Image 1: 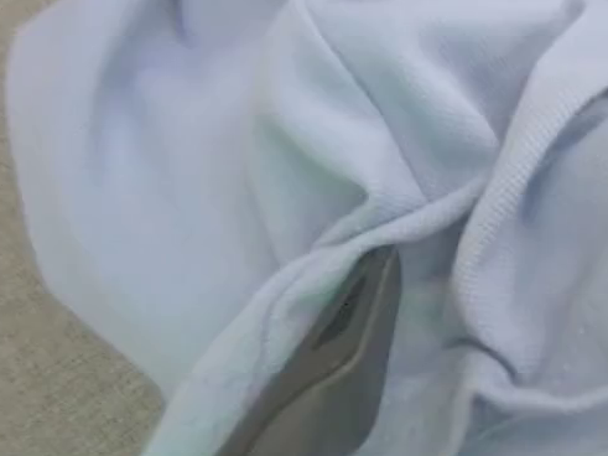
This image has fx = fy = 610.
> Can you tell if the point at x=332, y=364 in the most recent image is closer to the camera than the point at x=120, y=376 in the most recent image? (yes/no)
Yes.
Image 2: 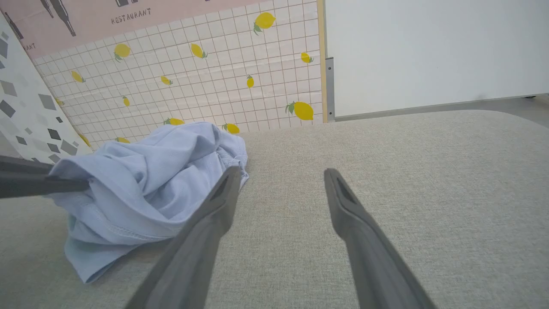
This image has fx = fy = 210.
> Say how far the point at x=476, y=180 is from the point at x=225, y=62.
76.0 cm.
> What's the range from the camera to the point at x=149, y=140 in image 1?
15.4 cm.
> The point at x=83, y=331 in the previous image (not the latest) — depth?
17.4 cm.
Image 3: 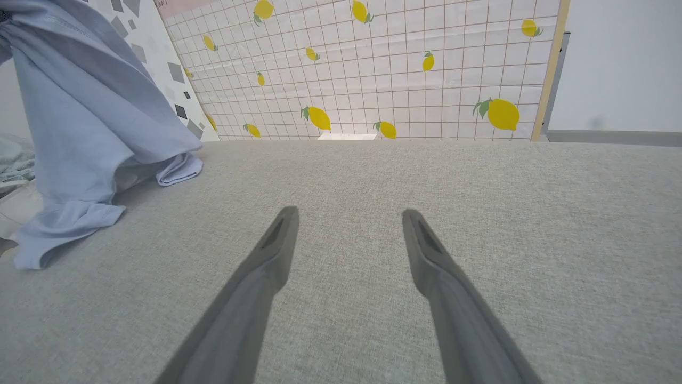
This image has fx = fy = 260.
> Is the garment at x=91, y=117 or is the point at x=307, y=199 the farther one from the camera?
The garment at x=91, y=117.
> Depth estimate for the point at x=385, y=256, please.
17.6 cm.
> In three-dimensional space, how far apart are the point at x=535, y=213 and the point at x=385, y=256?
11.8 cm.
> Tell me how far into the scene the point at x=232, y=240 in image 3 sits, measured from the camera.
22.0 cm.
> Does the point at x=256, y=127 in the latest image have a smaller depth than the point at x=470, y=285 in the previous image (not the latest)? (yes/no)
No.
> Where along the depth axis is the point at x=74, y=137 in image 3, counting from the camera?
27.7 cm.
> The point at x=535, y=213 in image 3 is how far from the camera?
19.1 cm.
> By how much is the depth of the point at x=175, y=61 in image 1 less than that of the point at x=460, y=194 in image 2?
4.5 cm.
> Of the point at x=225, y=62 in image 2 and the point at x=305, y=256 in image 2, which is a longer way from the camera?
The point at x=225, y=62 in image 2.
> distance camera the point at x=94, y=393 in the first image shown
16.9 cm.
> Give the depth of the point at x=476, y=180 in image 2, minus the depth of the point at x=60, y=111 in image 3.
-4.8 cm.
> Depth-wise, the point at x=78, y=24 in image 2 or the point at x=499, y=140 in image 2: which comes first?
The point at x=499, y=140 in image 2.
